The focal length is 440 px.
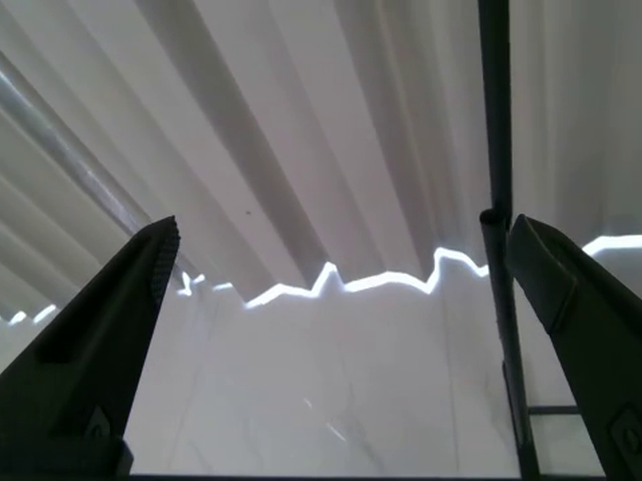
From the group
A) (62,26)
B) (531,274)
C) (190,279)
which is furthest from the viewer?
(190,279)

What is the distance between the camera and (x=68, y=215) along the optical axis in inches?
53.07

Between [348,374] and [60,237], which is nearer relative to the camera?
[348,374]

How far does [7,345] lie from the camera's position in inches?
68.22

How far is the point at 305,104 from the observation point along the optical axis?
0.924m

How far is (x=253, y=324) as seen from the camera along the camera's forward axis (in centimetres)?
139.8

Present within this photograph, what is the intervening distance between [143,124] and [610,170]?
3.480 ft

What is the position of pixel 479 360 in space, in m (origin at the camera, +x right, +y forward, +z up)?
(0.397, 1.097, -0.301)

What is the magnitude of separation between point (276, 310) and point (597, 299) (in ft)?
4.175

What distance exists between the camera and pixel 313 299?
137.7 cm

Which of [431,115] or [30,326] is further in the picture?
[30,326]

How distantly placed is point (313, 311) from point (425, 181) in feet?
1.754

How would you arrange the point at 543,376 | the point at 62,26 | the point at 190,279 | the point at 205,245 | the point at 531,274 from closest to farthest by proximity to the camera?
the point at 531,274, the point at 62,26, the point at 543,376, the point at 205,245, the point at 190,279

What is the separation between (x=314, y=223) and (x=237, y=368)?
1.690ft

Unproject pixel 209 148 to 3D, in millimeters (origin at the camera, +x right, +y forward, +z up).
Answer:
(-259, 1009, 212)

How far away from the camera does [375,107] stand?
91.6cm

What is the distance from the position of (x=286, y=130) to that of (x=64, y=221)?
2.800 feet

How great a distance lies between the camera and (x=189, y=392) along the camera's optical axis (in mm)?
1323

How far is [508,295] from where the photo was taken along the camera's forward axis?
0.554 metres

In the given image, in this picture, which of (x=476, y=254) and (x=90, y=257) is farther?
(x=90, y=257)

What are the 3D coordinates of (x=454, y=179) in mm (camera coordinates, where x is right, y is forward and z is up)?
(321, 1060, 146)

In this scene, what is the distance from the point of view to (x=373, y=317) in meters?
1.270

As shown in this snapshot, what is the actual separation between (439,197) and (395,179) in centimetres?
14.3
